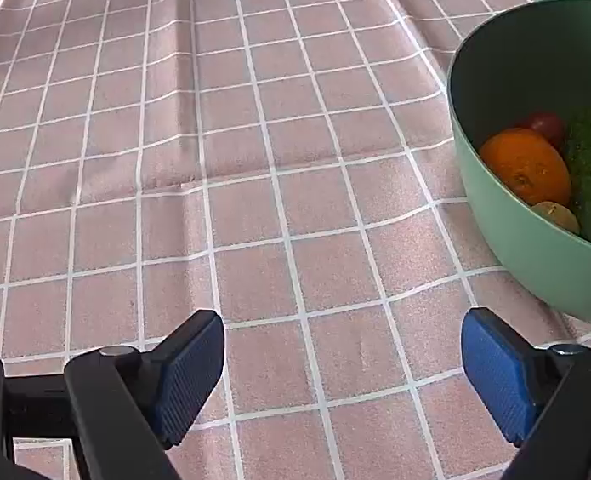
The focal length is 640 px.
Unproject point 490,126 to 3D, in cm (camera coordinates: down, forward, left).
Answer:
(-5.7, 31.0, -9.9)

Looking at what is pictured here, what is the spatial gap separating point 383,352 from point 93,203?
18.3 centimetres

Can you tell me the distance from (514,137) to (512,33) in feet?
0.25

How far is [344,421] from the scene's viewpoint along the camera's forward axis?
254 mm

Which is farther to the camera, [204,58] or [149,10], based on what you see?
[149,10]

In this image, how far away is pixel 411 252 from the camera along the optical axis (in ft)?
1.00

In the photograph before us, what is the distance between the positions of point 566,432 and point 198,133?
12.91 inches

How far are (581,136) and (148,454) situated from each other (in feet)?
0.96

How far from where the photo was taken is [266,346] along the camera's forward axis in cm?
28.0

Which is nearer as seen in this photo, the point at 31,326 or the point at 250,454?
the point at 250,454

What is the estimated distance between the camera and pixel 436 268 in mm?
296

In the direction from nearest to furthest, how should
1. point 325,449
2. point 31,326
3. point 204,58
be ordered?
point 325,449 → point 31,326 → point 204,58

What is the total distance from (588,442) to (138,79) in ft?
1.33

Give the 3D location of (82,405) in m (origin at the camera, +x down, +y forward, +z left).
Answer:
(0.024, 0.084, 0.030)

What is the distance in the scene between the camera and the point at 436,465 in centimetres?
23.7

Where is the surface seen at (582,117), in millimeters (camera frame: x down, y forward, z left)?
(-64, 316, -156)

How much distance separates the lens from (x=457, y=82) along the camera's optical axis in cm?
27.1

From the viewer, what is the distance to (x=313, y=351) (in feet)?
0.91

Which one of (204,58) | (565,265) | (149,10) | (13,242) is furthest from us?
(149,10)

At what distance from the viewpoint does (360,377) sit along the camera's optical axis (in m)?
0.27

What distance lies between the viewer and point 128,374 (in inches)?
3.93

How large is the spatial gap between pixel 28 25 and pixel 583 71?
1.443 feet

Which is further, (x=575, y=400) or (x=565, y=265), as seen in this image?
(x=565, y=265)
